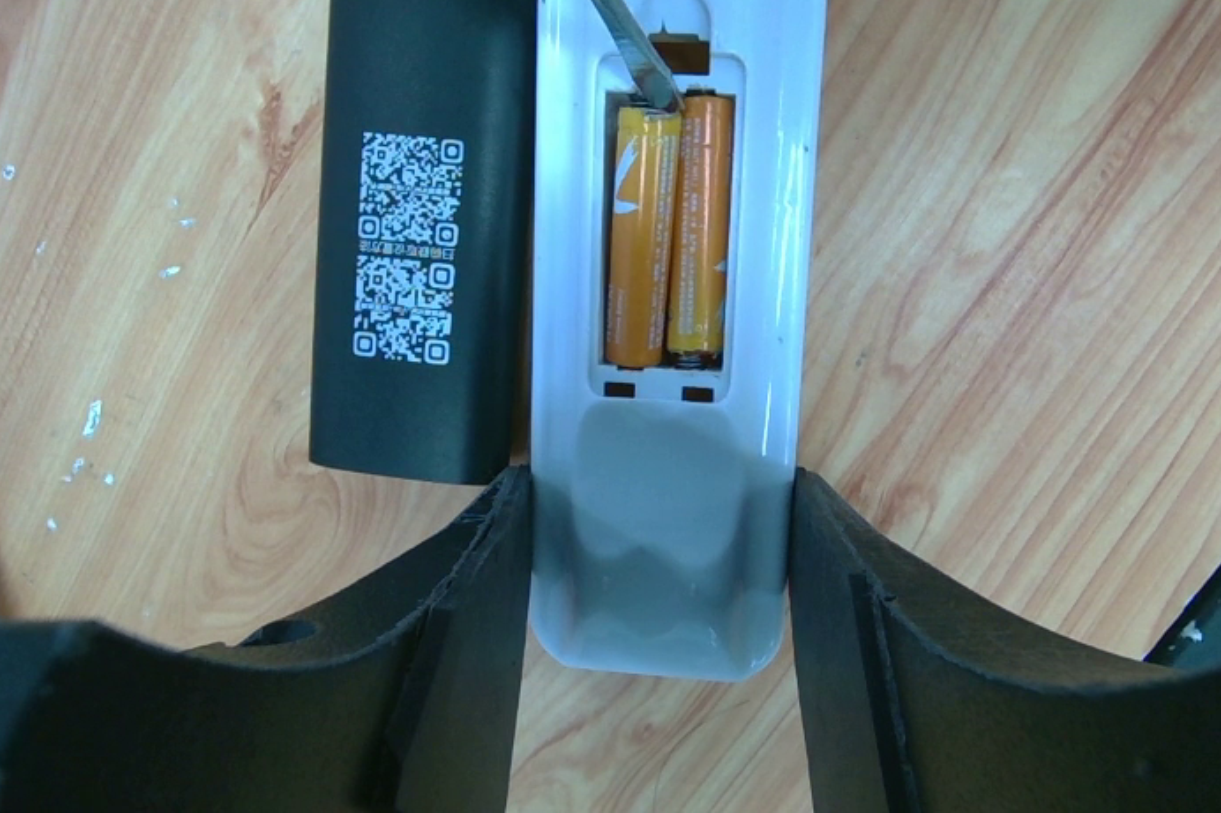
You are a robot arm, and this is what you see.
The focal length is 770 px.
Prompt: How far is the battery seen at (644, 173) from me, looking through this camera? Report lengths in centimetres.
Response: 12 centimetres

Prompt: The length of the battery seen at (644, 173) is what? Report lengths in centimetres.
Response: 4 centimetres

